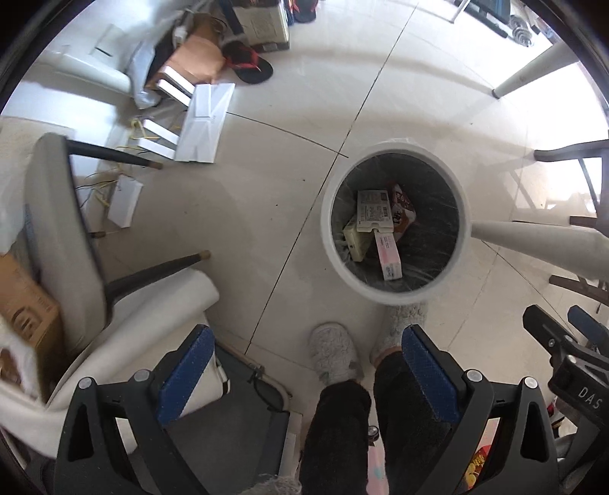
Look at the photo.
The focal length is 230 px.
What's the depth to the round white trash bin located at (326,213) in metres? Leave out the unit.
0.329
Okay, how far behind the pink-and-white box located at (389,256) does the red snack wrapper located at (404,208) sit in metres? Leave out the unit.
0.084
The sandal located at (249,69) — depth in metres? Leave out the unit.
0.500
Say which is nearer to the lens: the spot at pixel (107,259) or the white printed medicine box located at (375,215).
white printed medicine box located at (375,215)
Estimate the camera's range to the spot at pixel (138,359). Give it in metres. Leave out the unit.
0.319
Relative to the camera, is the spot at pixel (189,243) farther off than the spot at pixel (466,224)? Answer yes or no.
Yes
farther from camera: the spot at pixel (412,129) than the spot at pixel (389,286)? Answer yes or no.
Yes
